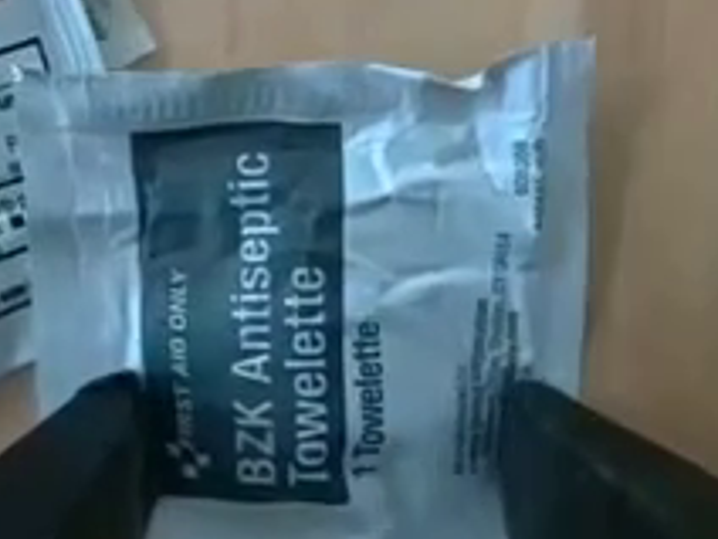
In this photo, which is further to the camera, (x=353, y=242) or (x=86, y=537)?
(x=353, y=242)

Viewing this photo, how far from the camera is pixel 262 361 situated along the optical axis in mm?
104

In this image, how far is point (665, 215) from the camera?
0.116 m

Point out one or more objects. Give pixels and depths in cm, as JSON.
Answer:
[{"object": "white BZK towelette sachet", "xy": [303, 296], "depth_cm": 10.3}]

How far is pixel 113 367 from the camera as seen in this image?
103mm

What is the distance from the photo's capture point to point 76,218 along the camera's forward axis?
101 mm

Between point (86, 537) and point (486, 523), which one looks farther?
point (486, 523)

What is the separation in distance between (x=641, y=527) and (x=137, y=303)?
0.049 m

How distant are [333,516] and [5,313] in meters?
0.038

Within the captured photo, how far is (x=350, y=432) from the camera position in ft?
0.346

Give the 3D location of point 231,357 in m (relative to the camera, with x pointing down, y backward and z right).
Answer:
(0.008, -0.104, -0.012)

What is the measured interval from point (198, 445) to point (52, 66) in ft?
0.129

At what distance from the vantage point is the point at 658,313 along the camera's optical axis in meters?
0.118

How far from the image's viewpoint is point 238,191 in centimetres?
10.1

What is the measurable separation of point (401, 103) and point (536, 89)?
12mm

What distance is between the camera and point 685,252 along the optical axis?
0.117 meters

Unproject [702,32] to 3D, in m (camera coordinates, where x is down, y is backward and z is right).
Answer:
(-0.024, -0.114, 0.034)
